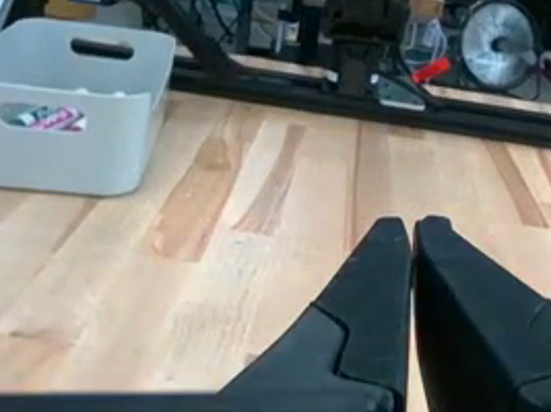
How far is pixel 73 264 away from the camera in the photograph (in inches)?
16.94

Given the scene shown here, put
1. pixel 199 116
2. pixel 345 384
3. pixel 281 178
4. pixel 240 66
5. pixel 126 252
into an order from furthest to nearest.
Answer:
pixel 240 66, pixel 199 116, pixel 281 178, pixel 126 252, pixel 345 384

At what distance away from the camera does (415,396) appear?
35.9cm

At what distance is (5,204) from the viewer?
48.6 cm

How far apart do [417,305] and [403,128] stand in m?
0.65

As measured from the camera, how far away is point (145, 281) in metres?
0.42

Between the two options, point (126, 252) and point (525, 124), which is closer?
point (126, 252)

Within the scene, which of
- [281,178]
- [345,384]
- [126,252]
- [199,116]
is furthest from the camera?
[199,116]

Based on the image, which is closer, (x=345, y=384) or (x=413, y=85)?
(x=345, y=384)

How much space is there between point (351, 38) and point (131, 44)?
0.740 feet

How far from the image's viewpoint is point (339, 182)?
1.914 feet

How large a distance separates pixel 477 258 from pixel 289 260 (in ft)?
1.23

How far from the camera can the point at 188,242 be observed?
0.47m

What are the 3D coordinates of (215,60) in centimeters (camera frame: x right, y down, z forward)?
(-6.4, -16.0, 74.2)

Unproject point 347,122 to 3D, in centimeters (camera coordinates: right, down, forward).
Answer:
(8.0, -9.1, 72.7)

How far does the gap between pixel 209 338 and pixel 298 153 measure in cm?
28.4

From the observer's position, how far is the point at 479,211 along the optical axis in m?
0.56

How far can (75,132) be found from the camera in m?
0.48

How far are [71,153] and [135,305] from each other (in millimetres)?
143

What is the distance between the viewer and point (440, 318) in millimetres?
88

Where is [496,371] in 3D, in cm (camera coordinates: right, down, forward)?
(2.2, 1.7, 6.8)

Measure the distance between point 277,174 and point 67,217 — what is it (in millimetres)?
179
